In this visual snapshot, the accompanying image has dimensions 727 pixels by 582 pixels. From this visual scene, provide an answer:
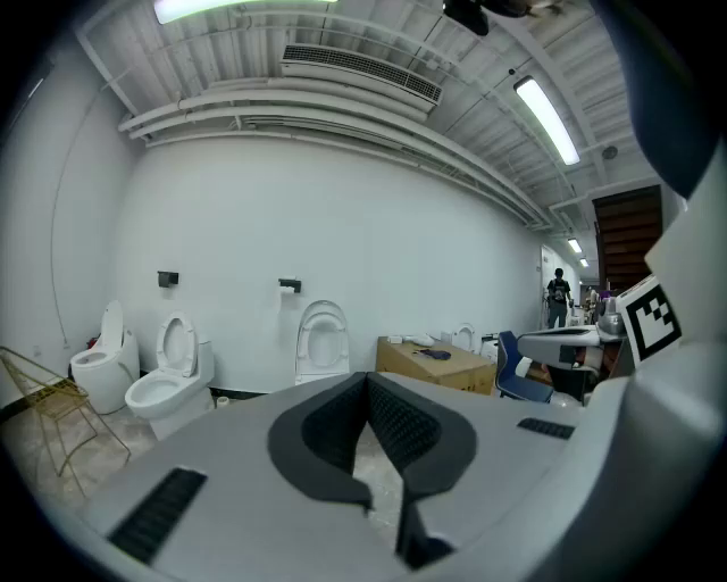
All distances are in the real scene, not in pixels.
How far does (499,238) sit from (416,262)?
1.655 m

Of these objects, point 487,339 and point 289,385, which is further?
point 487,339

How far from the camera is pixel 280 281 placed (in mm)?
1255

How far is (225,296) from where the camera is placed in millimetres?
1197

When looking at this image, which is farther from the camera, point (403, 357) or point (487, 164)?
point (487, 164)

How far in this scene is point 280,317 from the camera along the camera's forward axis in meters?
1.333

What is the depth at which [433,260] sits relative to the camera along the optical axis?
1.758m

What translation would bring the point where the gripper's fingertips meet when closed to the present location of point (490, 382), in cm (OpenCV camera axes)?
(85.6, 57.2, 83.1)

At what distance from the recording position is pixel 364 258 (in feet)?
5.036

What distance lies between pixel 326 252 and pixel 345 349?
81.1 cm

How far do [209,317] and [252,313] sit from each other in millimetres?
404

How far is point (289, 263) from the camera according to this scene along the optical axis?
134.8cm

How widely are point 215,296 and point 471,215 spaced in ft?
9.764

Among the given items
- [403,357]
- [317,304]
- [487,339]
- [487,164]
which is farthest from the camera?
[487,339]

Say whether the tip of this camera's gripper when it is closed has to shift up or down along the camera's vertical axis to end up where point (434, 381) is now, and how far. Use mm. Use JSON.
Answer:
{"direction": "down", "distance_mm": 419}

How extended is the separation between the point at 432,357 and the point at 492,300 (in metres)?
1.686

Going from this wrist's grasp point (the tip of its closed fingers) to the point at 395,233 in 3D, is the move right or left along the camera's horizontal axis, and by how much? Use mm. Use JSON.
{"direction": "right", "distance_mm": 305}

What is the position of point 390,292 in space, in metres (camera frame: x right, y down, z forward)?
(0.249, 0.012, 1.613)

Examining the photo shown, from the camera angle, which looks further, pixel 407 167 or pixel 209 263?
pixel 407 167

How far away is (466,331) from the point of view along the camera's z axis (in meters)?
1.624

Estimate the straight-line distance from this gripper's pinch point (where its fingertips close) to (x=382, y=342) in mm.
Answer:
1436

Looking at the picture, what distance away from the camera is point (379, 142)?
4.700ft

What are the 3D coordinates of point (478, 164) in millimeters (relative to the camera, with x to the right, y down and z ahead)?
(1234, -1370, 1392)

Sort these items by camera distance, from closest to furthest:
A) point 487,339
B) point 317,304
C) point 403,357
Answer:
point 403,357, point 317,304, point 487,339

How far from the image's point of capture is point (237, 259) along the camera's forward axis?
48.15 inches

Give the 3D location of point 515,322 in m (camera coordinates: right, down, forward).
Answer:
(2.530, 0.517, 2.312)

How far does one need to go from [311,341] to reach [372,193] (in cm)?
143.9
